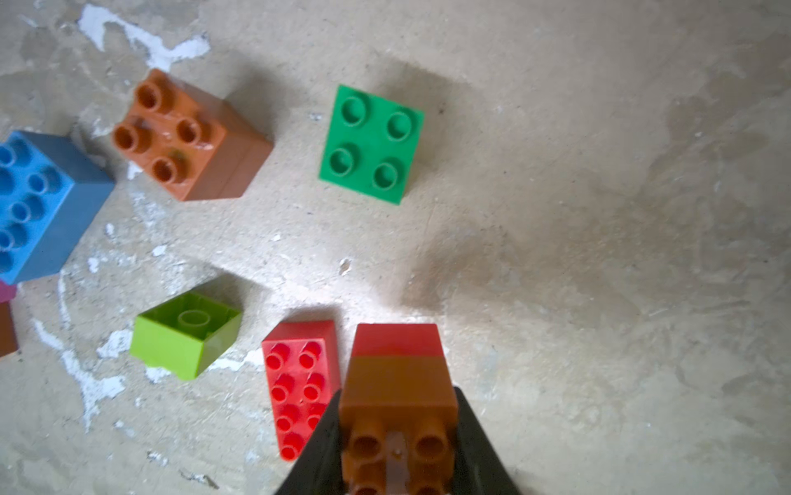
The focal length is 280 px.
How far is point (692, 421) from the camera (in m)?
0.157
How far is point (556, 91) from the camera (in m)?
0.129
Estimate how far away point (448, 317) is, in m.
0.151
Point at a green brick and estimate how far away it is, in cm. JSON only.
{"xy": [375, 128], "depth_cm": 9.8}
